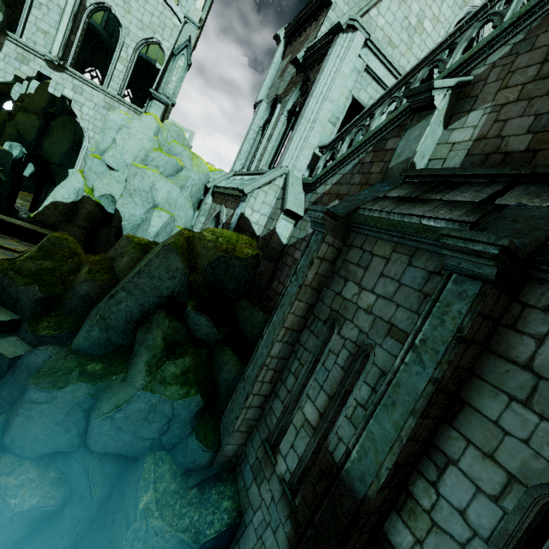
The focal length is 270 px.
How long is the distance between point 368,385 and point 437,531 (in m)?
1.73

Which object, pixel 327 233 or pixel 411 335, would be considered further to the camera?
pixel 327 233

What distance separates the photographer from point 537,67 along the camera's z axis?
15.7 ft

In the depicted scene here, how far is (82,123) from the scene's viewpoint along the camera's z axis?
17828mm

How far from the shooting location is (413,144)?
19.6 ft

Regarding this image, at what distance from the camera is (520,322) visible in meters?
3.06

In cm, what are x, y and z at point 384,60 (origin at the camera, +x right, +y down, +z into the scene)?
(410, -796, 1020)

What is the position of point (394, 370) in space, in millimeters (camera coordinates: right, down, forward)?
(1511, 1208, 3467)

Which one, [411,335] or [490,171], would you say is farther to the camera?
[490,171]

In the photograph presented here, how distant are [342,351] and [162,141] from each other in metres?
15.5

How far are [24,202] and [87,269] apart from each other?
4033 cm

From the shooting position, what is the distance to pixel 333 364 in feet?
16.7

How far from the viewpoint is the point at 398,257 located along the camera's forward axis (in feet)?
15.3

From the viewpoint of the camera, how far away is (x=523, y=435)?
9.05ft

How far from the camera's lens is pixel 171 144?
15461mm

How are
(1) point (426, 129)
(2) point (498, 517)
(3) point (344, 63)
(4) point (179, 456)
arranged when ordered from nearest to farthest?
(2) point (498, 517), (1) point (426, 129), (4) point (179, 456), (3) point (344, 63)

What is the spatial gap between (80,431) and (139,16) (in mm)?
23559

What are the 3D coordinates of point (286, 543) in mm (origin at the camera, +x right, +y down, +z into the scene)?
(197, 4569, 4664)

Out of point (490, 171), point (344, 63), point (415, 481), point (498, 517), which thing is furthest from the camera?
point (344, 63)

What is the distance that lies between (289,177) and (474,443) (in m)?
8.84

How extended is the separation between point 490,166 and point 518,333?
2.88 metres

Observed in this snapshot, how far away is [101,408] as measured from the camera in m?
5.84

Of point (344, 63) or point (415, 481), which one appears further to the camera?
point (344, 63)
